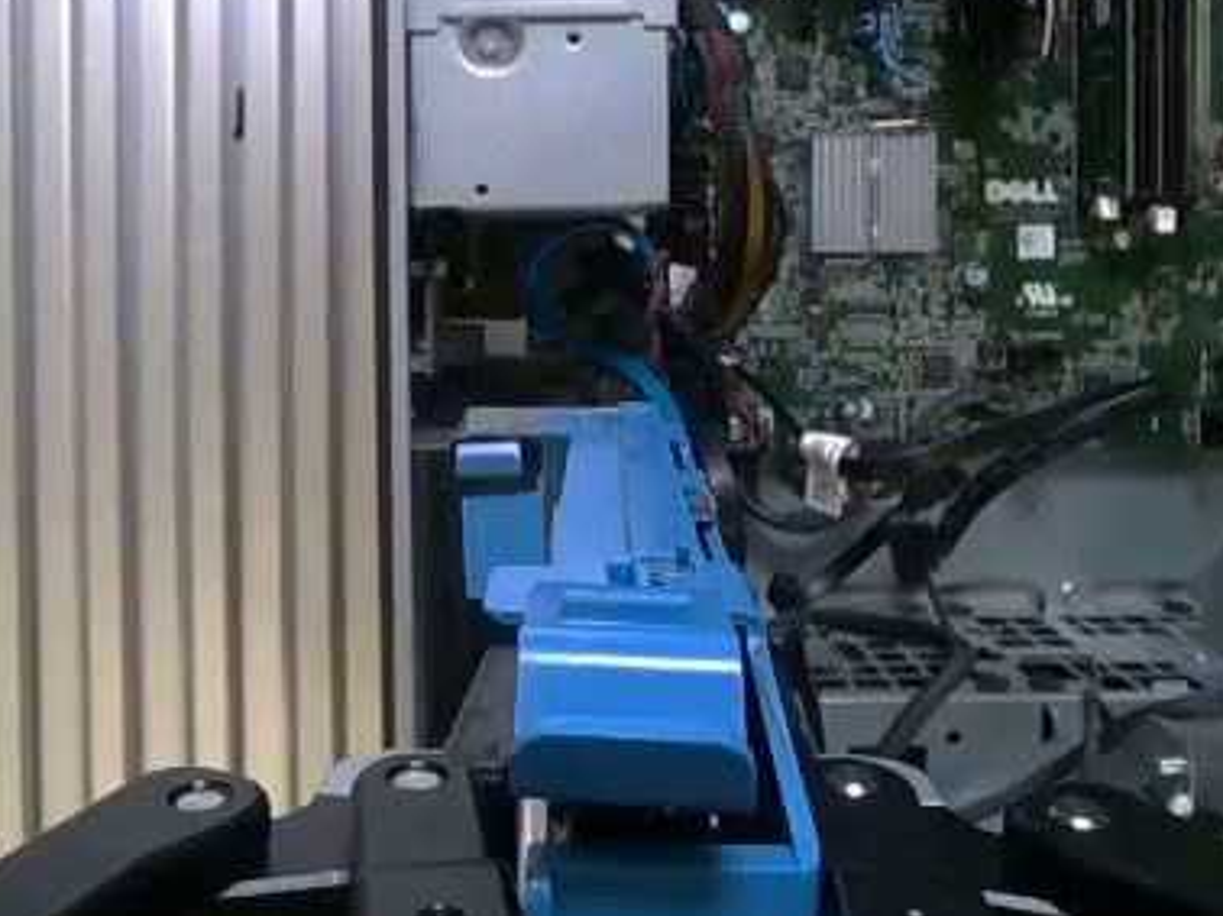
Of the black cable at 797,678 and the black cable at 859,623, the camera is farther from the black cable at 859,623.
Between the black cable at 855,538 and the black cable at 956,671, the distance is 7.2 centimeters.
